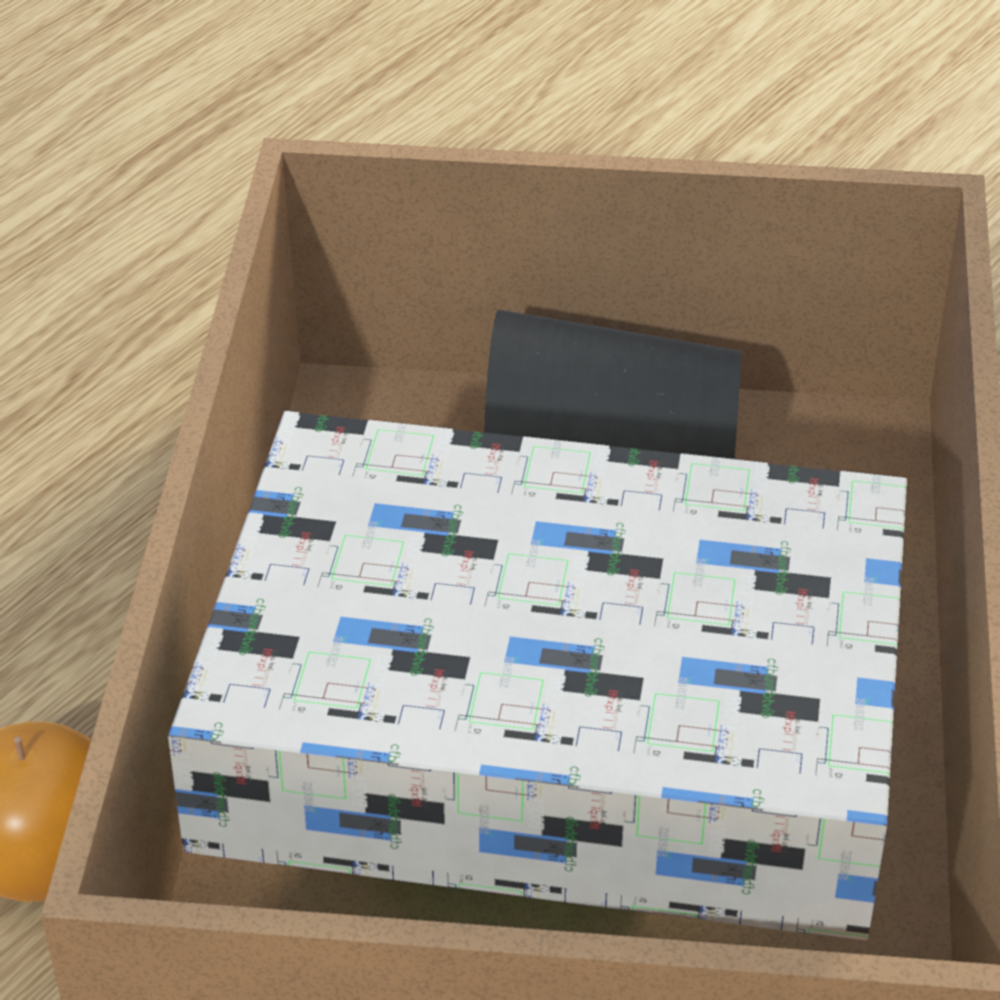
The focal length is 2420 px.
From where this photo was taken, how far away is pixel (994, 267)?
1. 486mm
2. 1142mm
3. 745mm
2
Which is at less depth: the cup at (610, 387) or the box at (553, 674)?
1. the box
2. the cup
1
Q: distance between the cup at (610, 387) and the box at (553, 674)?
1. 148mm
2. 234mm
2
